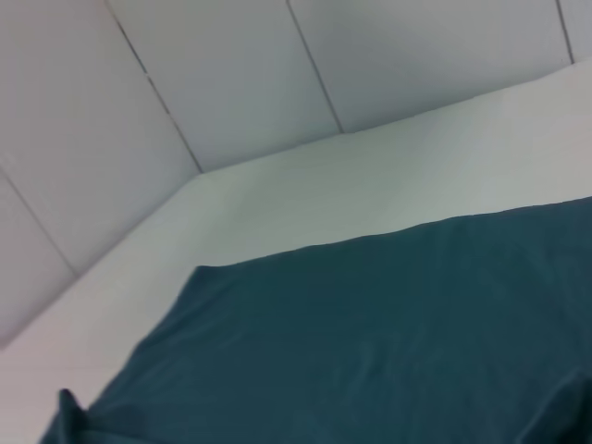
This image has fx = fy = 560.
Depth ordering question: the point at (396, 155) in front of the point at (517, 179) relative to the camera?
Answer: No.
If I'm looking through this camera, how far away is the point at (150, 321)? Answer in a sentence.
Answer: It's roughly 697 millimeters from the lens.
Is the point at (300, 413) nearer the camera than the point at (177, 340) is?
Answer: Yes.
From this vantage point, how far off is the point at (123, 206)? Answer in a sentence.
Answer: I'd say 1097 millimeters.
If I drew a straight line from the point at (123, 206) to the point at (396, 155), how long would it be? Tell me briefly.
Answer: Approximately 566 millimeters.
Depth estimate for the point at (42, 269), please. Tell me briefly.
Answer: Estimated at 954 millimeters.
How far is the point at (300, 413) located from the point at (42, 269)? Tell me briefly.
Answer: Approximately 688 millimeters.
